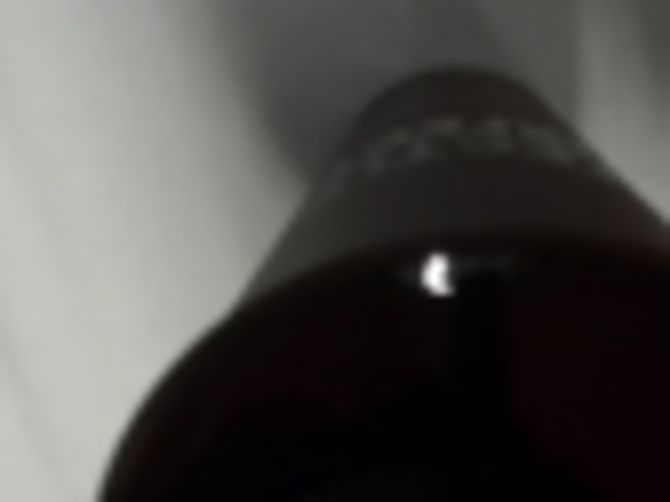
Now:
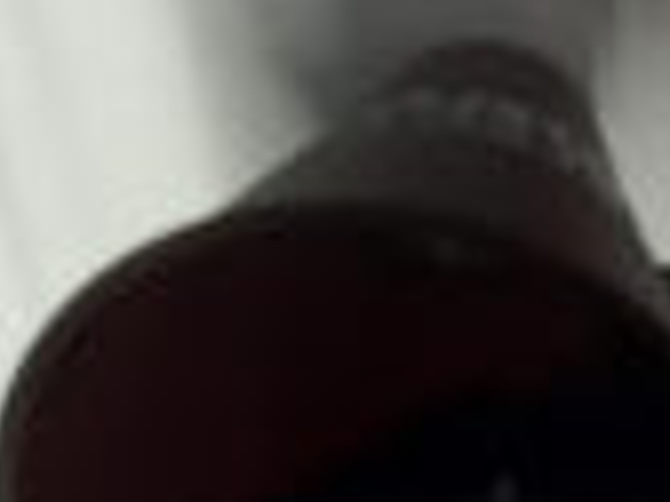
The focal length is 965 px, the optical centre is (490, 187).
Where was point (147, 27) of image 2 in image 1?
[216, 97]
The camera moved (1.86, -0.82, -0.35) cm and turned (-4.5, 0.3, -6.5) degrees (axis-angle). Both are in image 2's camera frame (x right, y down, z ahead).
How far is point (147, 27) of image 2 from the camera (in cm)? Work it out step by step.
In image 1: (216, 97)
Lens distortion: small
With the camera's turn undone = (216, 97) rotated by (4.5, -0.3, 6.5) degrees = (224, -12)
Shift in x = 224 - 147 = 77 px
Pixels from centre = 224 - 490 = -266 px
Depth = (focal length × move right - pixels from centre × move ahead) / shift = (965 × 1.86 - (-266) × (-0.35)) / 77 = (1794.9 - 93.1) / 77 = 1701.8 / 77 = 22.1 cm
